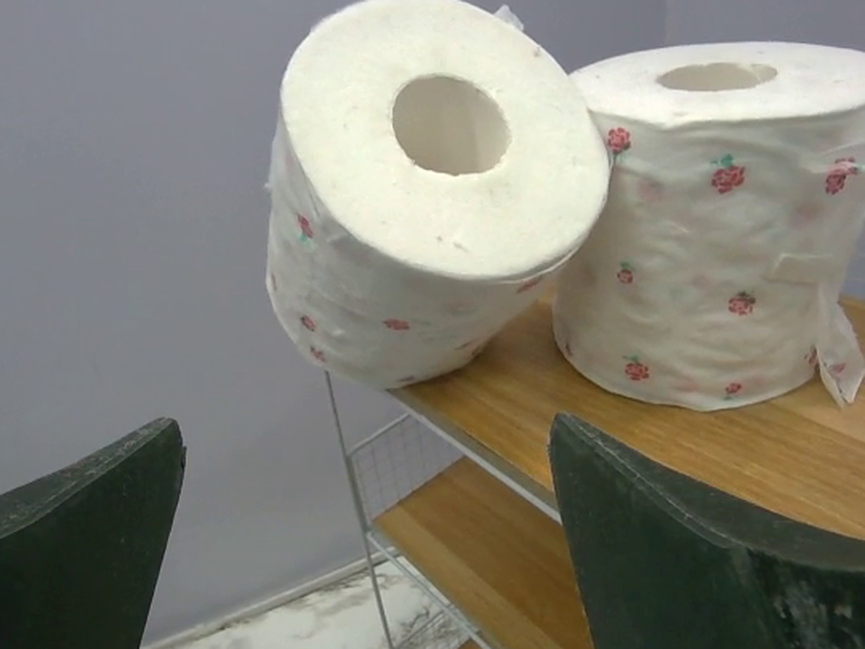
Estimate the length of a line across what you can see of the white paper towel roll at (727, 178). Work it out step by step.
Actual span ≈ 14.8 cm
Edge pixels: (709, 410), (738, 44)
Apparent span = √((738 - 709)² + (410 - 44)²) = 367 px
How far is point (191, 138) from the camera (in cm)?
46.4
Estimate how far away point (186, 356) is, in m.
0.54
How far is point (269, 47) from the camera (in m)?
0.45
